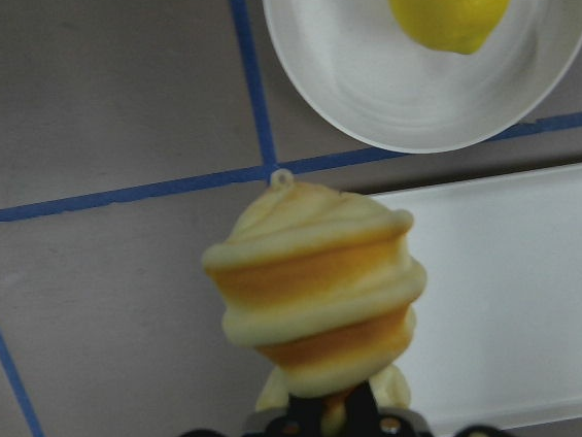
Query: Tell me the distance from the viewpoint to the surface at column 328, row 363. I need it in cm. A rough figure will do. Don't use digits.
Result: twelve centimetres
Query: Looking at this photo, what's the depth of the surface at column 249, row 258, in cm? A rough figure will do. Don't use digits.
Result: eleven centimetres
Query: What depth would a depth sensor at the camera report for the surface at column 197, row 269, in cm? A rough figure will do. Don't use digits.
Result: thirty-six centimetres
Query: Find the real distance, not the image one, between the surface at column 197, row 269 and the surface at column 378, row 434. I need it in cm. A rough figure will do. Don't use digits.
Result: twenty-seven centimetres
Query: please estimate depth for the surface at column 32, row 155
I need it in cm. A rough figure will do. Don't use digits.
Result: thirty-three centimetres
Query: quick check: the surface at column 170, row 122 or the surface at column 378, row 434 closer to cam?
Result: the surface at column 378, row 434
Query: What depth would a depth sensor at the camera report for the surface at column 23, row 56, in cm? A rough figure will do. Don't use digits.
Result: thirty-one centimetres
